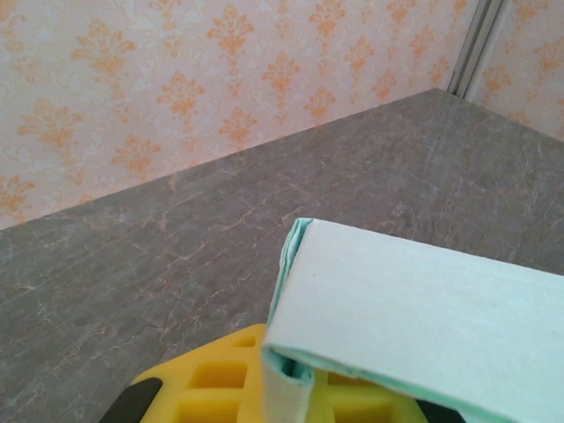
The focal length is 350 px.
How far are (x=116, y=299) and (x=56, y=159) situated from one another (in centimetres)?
18.0

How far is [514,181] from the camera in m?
0.463

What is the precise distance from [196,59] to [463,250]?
0.369 meters

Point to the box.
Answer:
(424,307)

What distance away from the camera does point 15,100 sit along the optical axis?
0.332m

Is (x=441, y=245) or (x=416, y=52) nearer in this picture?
(x=441, y=245)

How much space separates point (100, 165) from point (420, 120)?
1.633 feet

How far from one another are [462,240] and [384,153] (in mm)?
177

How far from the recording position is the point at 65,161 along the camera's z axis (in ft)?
1.273

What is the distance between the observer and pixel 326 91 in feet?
1.768

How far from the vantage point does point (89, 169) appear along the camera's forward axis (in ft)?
1.339

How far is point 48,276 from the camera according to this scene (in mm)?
337

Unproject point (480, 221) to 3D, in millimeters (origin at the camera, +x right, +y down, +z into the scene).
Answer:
(239, 11, 405)

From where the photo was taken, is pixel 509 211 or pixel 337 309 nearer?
pixel 337 309

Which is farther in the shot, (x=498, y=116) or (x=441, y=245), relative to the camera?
(x=498, y=116)

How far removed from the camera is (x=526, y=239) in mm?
385

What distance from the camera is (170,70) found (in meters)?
0.394

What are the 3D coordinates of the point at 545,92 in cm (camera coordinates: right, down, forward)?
(46.0, -20.6, 59.1)
